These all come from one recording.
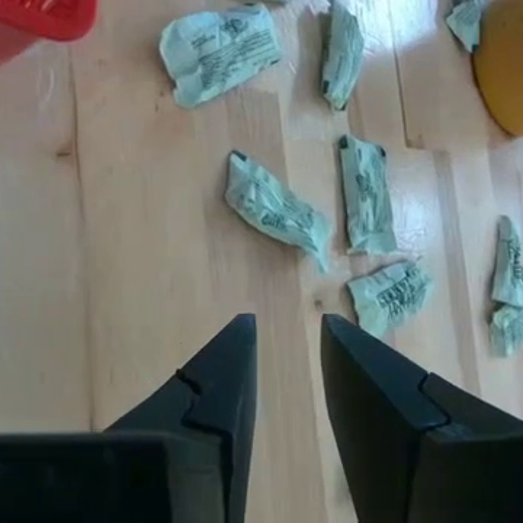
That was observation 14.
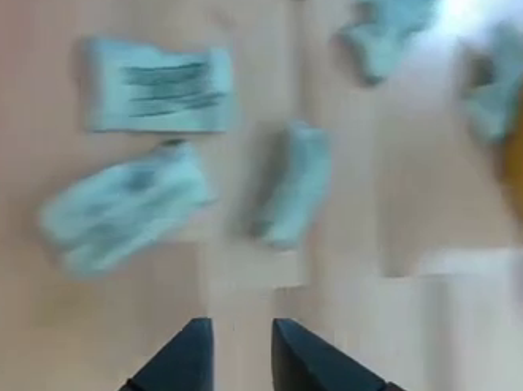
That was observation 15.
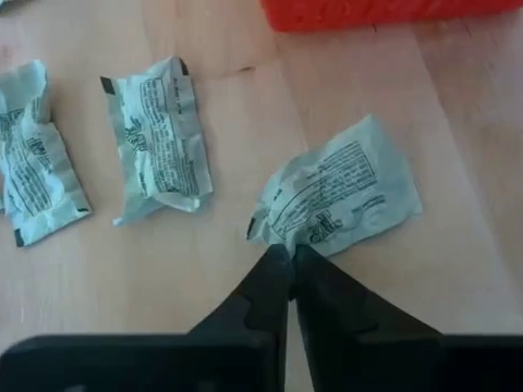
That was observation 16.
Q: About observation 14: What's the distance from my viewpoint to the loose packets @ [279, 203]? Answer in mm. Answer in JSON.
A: {"value_mm": 194}
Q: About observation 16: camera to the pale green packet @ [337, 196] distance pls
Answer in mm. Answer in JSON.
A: {"value_mm": 107}
